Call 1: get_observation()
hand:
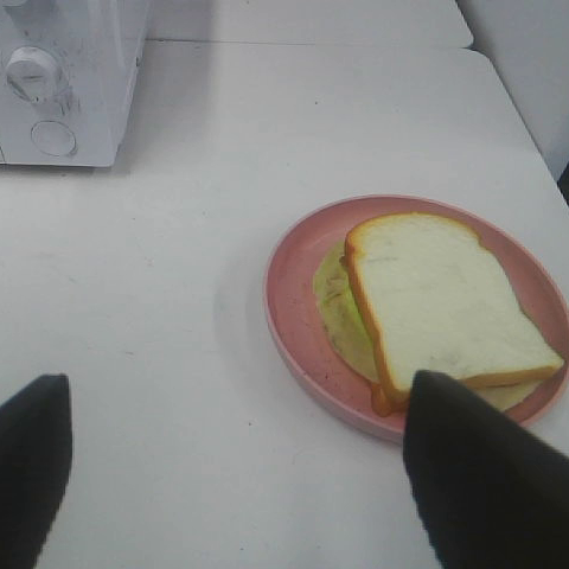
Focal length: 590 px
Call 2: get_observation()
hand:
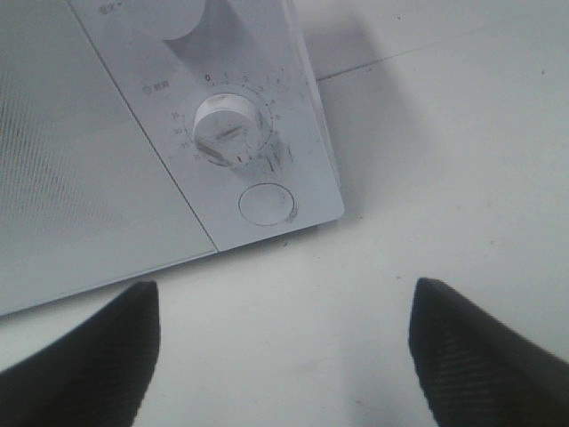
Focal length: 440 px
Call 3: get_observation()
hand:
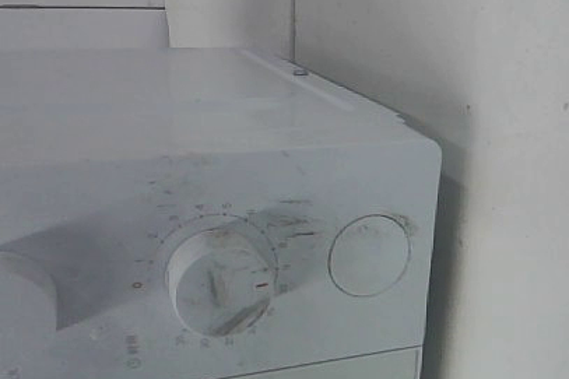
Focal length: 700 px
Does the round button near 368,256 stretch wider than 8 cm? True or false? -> false
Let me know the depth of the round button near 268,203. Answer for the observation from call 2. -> The estimated depth of the round button near 268,203 from the camera is 28.4 cm.
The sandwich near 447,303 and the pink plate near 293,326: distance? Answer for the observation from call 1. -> As the crow flies, the sandwich near 447,303 to the pink plate near 293,326 is 10.3 cm.
